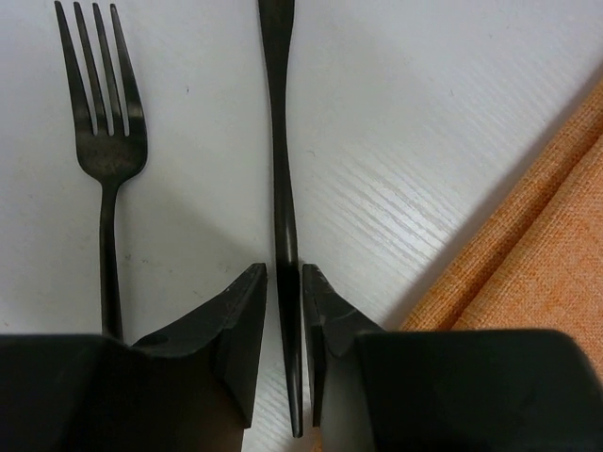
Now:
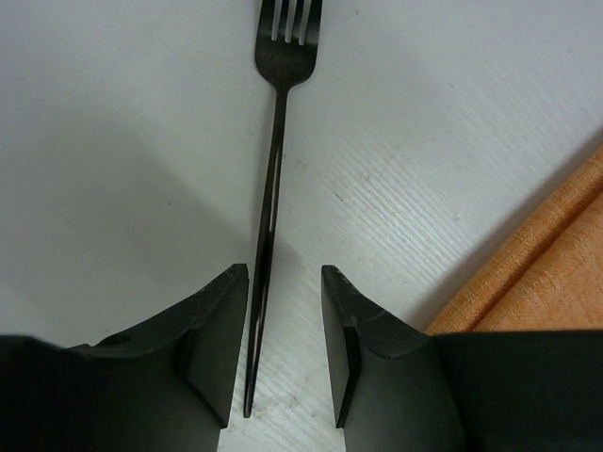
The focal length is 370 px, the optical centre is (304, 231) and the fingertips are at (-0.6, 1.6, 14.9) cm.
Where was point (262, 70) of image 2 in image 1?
[87, 169]
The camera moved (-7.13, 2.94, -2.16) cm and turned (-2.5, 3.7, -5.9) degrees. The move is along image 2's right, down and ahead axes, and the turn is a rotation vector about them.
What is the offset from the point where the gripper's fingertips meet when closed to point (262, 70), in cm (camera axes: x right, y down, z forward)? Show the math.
Same point in image 1: (87, 169)
Lens distortion: small
Corrected for the turn = (87, 169) rotated by (2.5, -3.7, 5.9) degrees = (60, 125)
Shift in x = 60 - 262 = -202 px
Pixels from centre = 60 - 304 = -244 px
Depth = (focal length × move right - pixels from centre × move ahead) / shift = (370 × (-7.13) - (-244) × (-2.16)) / (-202) = (-2638.1 - 527.04) / (-202) = -3165.14 / (-202) = 15.7 cm
Right of the camera = (x - centre x) × depth / focal length = (262 - 304) × 15.7 / 370 = -1.8 cm
Down from the camera = (y - centre y) × depth / focal length = (70 - 231) × 15.7 / 370 = -6.8 cm
Offset = (right, down, depth) - fingertips = (-1.8, -6.8, 15.7) - (-0.6, 1.6, 14.9) = (-1.2, -8.4, 0.8) cm
Is that point where the fingertips would close? no
